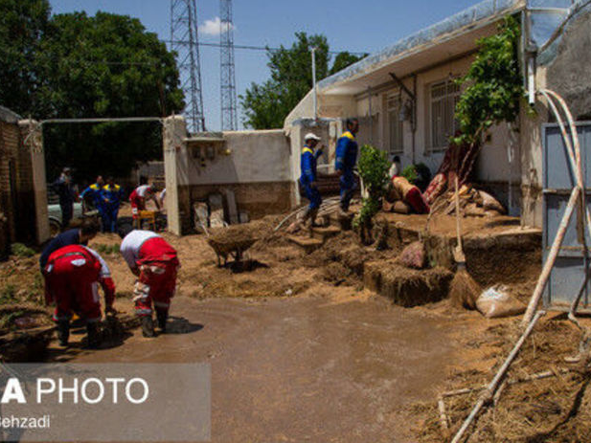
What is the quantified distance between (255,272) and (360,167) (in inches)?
101

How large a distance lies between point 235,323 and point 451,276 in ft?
9.23

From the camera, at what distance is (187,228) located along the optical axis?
1603 cm

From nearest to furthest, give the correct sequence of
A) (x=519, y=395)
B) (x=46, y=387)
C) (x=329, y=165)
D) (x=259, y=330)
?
(x=519, y=395), (x=46, y=387), (x=259, y=330), (x=329, y=165)

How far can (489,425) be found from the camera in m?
3.71

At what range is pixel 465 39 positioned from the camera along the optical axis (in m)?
9.12

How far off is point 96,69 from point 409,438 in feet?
71.4

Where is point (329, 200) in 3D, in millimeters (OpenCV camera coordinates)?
(718, -444, 12523)

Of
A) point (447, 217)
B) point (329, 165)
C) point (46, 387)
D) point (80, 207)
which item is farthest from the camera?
point (80, 207)

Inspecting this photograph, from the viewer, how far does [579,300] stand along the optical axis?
622 centimetres

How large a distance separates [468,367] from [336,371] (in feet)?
4.00

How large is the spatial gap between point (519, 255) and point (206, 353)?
3.88 m

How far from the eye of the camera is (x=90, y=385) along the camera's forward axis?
17.9ft

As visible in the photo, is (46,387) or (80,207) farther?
(80,207)

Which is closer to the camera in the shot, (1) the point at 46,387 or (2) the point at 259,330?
(1) the point at 46,387

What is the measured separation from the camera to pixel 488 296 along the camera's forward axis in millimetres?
6935

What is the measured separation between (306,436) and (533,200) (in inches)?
181

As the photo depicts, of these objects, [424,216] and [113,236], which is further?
[113,236]

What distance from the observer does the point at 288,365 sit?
18.9 feet

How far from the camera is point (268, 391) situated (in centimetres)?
512

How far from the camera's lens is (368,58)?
12.3 m

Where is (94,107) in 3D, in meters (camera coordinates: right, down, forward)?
(-7.43, -4.24, 22.94)

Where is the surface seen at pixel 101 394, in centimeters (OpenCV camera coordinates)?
(-166, 149, 527)
